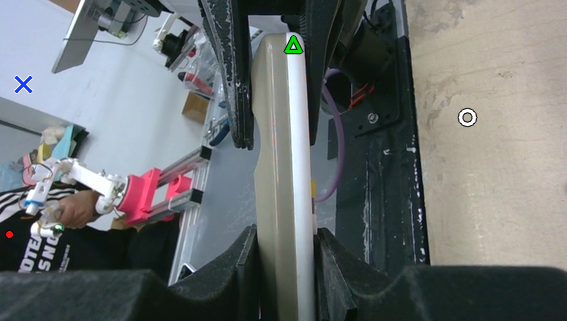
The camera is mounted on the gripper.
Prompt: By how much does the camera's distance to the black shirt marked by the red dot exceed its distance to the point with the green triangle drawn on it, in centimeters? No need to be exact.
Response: 69

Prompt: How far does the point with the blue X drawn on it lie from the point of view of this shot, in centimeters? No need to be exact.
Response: 212

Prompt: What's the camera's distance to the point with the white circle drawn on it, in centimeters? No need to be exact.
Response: 31

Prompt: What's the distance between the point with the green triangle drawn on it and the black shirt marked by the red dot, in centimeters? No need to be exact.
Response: 100

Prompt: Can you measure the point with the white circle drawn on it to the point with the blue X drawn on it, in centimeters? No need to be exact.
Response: 265

